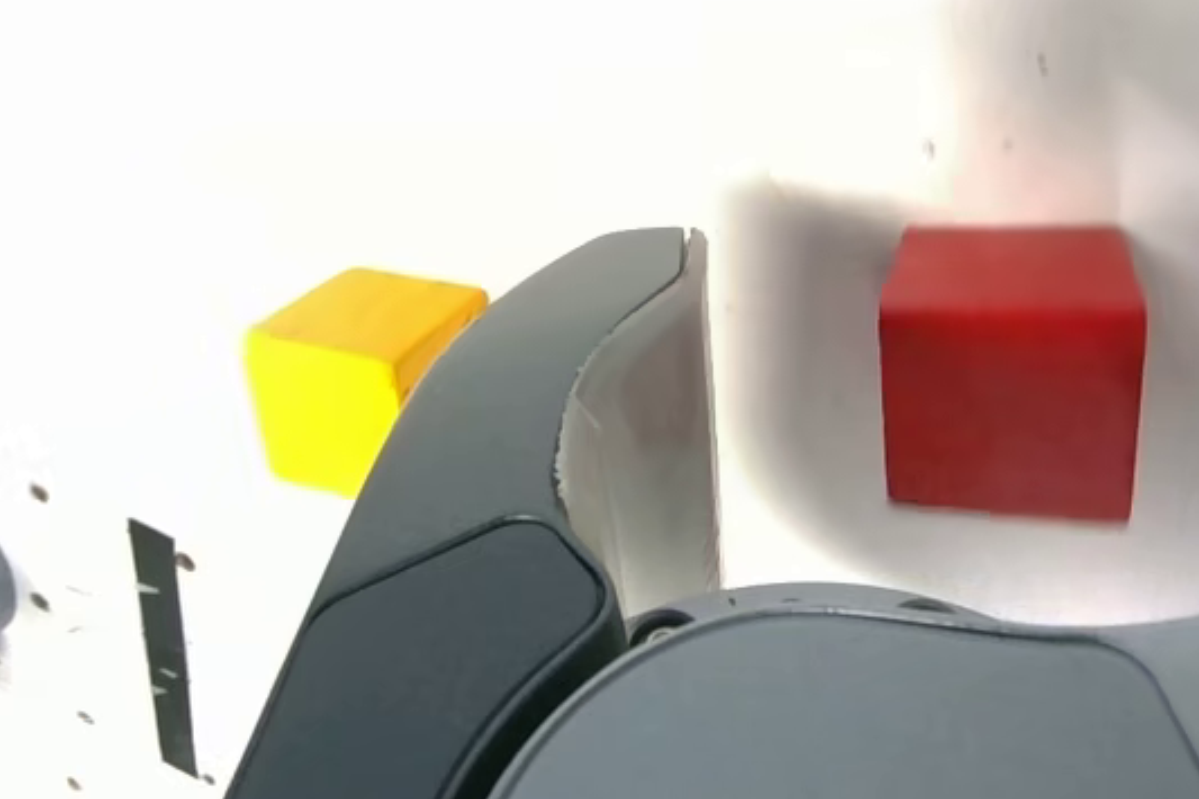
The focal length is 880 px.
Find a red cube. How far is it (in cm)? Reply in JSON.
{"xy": [1013, 329], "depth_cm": 13.9}
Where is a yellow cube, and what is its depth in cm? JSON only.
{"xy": [338, 358], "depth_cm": 18.6}
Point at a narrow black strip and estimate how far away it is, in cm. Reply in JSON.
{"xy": [154, 550], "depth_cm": 31.4}
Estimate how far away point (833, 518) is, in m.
0.215
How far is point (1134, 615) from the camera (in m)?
0.200
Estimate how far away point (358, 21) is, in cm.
19.5
